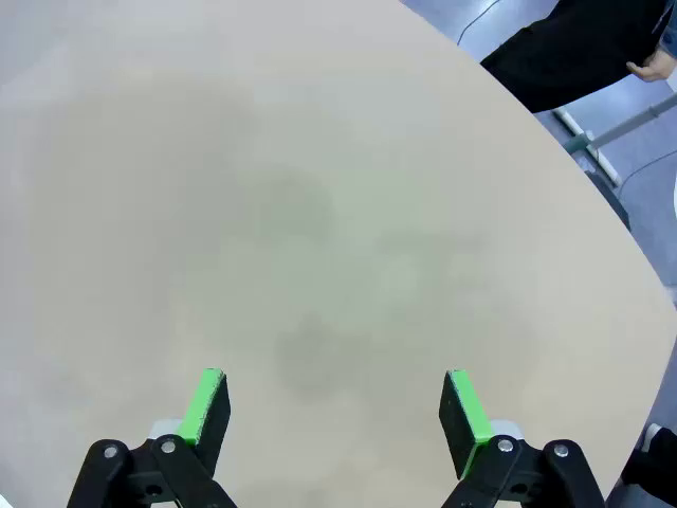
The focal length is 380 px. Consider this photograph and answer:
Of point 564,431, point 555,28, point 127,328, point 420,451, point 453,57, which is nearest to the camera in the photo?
point 127,328

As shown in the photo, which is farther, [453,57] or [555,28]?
[555,28]

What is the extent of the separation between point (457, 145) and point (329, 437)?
25.2 centimetres

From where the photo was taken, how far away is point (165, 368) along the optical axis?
0.233 metres

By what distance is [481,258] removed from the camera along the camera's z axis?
29.2cm

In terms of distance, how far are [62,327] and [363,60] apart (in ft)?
1.046

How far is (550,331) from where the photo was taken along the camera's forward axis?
298 mm

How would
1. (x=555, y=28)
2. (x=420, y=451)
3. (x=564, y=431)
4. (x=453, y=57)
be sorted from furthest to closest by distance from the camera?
(x=555, y=28)
(x=453, y=57)
(x=564, y=431)
(x=420, y=451)

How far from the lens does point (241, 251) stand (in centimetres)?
25.5

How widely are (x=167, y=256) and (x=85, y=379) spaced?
0.358 ft

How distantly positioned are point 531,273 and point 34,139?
17.18 inches

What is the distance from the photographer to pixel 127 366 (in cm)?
22.7

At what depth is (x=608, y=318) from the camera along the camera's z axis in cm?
31.7

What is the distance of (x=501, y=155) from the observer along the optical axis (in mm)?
313

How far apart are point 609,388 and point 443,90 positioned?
0.337 m

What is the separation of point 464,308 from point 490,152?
5.48 inches

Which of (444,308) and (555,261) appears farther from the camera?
(555,261)

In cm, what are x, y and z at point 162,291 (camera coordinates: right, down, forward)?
(-12.0, 2.0, 24.0)

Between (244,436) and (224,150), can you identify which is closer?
(244,436)

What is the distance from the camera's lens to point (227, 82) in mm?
270

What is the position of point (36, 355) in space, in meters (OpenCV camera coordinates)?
(-0.223, 0.068, 0.212)

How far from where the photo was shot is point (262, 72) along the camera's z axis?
10.91 inches

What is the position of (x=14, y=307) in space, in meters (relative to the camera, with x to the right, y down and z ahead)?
(-0.246, 0.034, 0.212)
